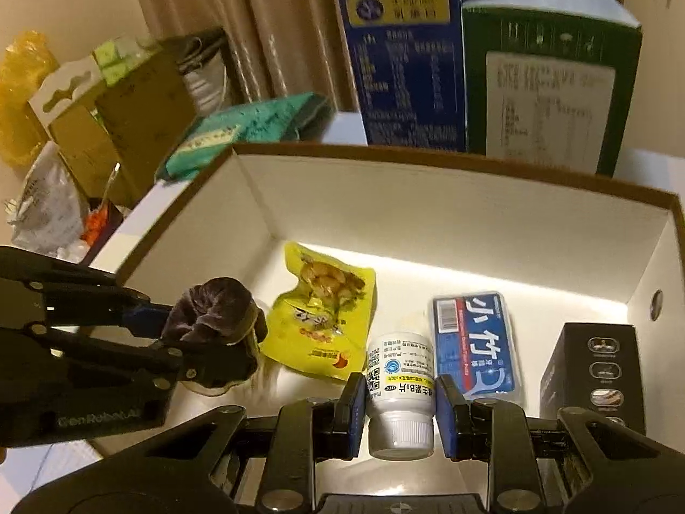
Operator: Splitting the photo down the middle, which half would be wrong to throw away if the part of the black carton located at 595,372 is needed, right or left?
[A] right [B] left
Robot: [A] right
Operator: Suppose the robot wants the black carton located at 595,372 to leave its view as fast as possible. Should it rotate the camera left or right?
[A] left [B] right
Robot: [A] left
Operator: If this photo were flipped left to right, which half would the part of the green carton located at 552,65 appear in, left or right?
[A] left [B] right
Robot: [A] left
